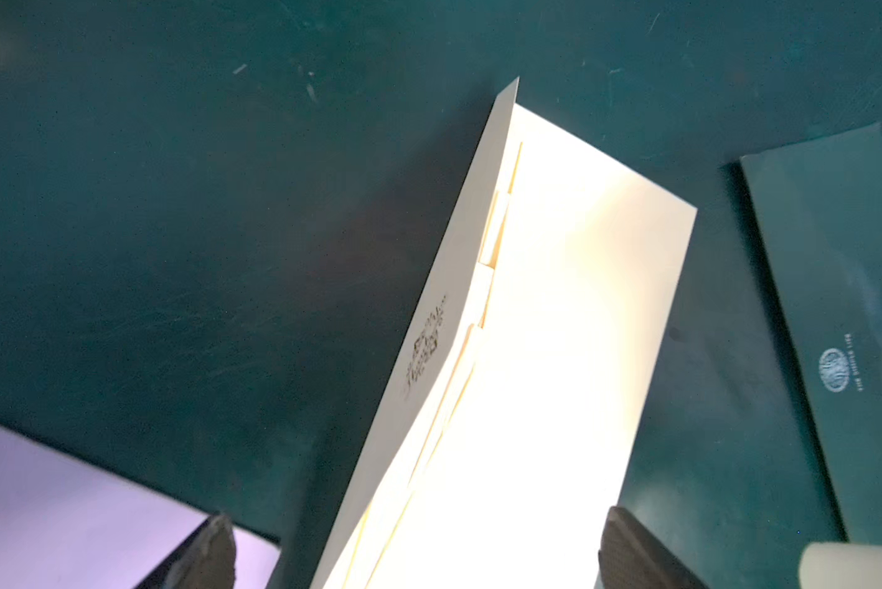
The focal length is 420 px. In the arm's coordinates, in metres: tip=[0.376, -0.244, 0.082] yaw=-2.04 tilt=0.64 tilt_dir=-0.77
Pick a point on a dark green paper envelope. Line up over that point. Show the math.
Dark green paper envelope: pixel (863, 293)
Spot straight below the gripper: (386, 447)
Gap right in the image ≈ 0.259 m
Gap up in the image ≈ 0.055 m
Image right, in the arm's axes = (cos(yaw), sin(yaw)) = (cos(-2.04), sin(-2.04)) = (-0.452, -0.892)
Image up, in the arm's axes = (-sin(yaw), cos(yaw)) = (0.892, -0.452)
Move = gap right × image right + gap up × image up = 0.259 × (-0.452, -0.892) + 0.055 × (0.892, -0.452) = (-0.068, -0.256) m
New position = tip + move = (0.376, -0.244) + (-0.068, -0.256) = (0.308, -0.500) m
Distance to move = √((-0.068)² + (-0.256)²) = 0.265 m
Lined up to begin with (within 0.02 m)? 0.265 ≥ 0.02, so no
